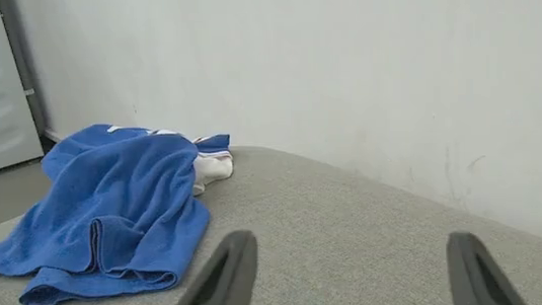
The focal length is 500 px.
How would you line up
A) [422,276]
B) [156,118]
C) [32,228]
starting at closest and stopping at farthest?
1. [422,276]
2. [32,228]
3. [156,118]

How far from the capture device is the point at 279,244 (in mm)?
395

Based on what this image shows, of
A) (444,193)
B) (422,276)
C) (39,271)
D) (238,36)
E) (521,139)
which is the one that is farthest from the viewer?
(238,36)

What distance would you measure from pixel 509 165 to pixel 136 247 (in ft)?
1.285

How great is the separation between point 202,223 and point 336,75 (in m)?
0.347

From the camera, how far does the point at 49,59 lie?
1.552 metres

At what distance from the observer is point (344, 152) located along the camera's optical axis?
727 millimetres

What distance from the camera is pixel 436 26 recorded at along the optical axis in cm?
55.2

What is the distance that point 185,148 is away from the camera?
1.625 ft

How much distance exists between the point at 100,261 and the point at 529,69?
1.402 feet

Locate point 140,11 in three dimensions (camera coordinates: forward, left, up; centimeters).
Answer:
(105.2, 25.3, 27.5)

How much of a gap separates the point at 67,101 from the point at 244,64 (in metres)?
0.887

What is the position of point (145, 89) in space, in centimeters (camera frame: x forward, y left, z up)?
(114.5, 26.7, 13.3)

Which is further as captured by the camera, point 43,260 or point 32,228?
point 32,228

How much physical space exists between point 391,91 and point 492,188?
0.176m

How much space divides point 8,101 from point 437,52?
1.424 metres

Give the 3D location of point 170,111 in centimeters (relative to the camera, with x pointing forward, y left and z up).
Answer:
(109.2, 20.5, 8.2)

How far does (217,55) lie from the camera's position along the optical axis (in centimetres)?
89.7

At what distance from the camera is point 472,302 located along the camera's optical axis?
0.276 ft

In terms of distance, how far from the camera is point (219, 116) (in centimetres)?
95.5

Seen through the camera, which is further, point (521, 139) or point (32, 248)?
point (521, 139)

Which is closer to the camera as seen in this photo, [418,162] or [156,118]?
[418,162]

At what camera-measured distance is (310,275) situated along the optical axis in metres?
0.352
